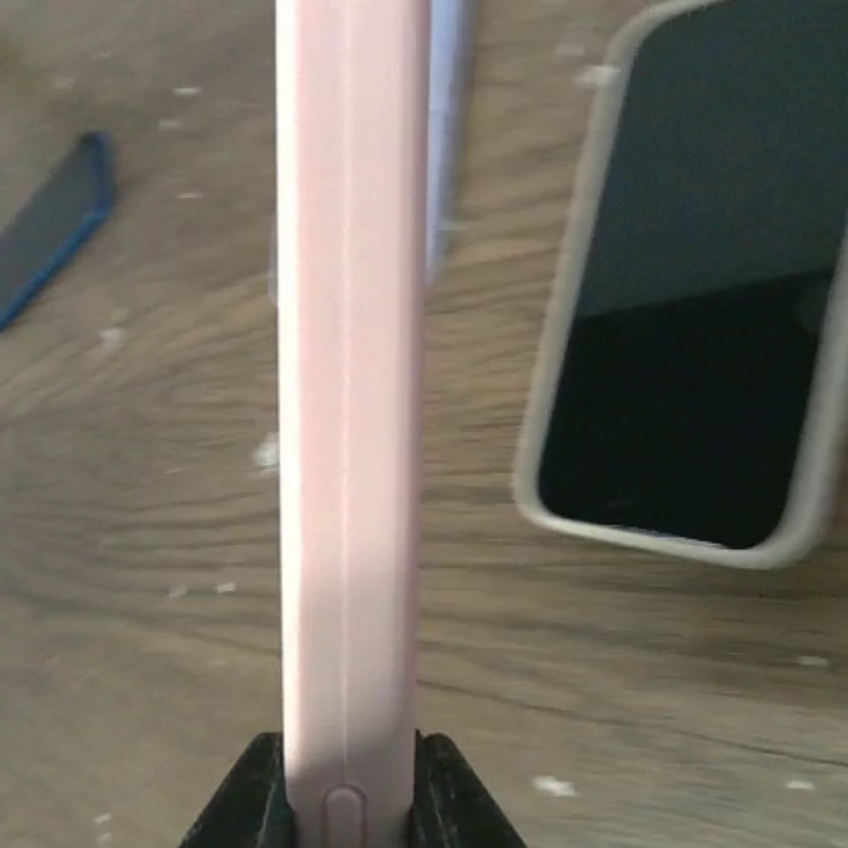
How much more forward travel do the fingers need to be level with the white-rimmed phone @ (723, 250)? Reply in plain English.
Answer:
The forward distance from the fingertips along the gripper's axis to the white-rimmed phone @ (723, 250) is 14 cm.
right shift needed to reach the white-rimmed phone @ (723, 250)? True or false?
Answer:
True.
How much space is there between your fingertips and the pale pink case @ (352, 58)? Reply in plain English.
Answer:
From the end effector fingertips to the pale pink case @ (352, 58) it is 8 cm.
